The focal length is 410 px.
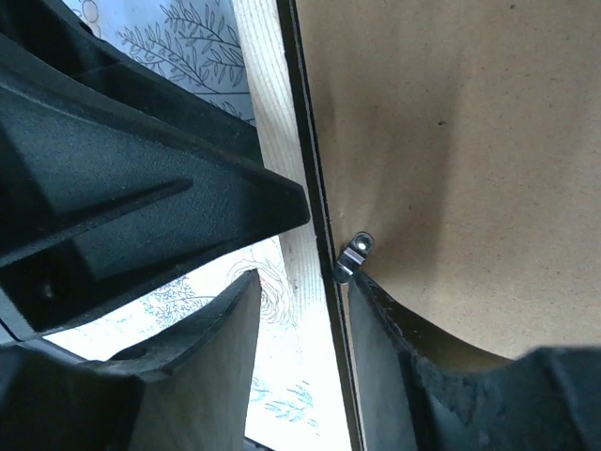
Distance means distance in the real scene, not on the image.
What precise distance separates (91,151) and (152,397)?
70 mm

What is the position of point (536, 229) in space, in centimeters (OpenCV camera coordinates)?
(7.3, 0.1, 12.4)

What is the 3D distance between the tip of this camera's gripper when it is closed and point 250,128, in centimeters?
6.0

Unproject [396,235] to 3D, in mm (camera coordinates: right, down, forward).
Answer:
(35, 4, 146)

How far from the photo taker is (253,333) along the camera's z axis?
12.5 cm

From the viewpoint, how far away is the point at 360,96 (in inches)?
5.24

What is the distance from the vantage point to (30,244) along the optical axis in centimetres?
9.6

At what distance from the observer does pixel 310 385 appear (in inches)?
7.82

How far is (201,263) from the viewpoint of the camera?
0.115 meters

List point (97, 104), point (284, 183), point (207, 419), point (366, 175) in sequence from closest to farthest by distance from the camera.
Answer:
point (207, 419) < point (97, 104) < point (284, 183) < point (366, 175)

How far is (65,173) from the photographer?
0.099 m

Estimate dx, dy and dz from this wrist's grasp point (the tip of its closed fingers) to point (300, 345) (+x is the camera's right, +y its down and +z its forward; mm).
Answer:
(-2, 36, 42)

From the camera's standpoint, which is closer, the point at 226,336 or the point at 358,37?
the point at 226,336

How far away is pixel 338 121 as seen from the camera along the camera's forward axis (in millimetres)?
140

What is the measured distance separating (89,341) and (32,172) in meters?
0.234

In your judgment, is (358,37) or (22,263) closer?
(22,263)

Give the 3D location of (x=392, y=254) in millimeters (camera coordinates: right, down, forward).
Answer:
(34, 11, 149)

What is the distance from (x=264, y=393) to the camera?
0.721 ft

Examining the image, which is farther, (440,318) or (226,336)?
(440,318)

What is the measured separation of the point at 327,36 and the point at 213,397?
0.111m

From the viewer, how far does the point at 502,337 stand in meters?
0.143

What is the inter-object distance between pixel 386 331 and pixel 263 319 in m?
0.119

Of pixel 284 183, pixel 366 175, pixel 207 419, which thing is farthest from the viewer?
pixel 366 175

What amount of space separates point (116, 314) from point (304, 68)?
204mm

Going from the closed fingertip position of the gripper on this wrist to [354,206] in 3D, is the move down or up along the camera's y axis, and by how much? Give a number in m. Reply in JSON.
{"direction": "up", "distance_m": 0.027}

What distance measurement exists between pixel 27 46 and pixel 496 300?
0.170 metres

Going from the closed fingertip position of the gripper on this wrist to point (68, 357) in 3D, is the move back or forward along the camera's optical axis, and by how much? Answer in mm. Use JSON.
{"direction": "forward", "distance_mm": 168}
